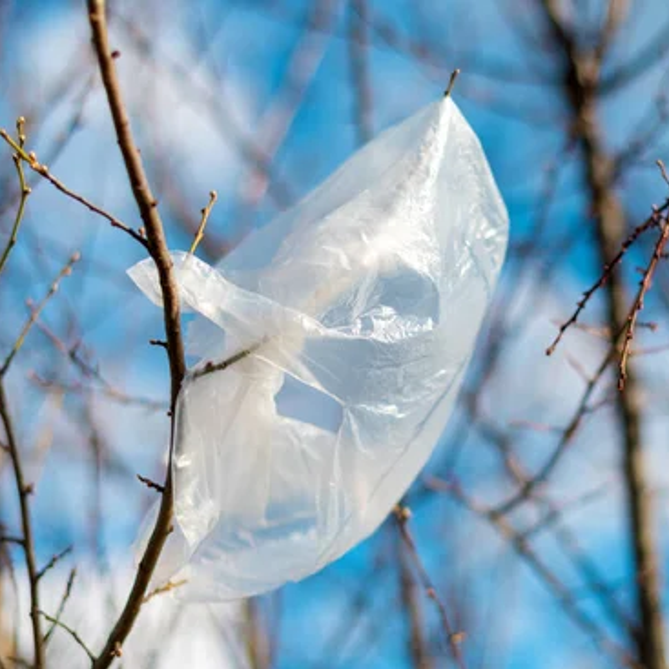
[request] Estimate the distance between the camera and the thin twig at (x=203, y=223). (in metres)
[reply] 0.840m
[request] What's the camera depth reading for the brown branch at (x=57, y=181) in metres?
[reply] 0.823m
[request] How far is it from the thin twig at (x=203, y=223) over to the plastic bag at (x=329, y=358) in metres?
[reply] 0.153m
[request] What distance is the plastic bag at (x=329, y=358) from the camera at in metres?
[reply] 0.948m
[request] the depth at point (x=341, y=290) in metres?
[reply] 0.971m
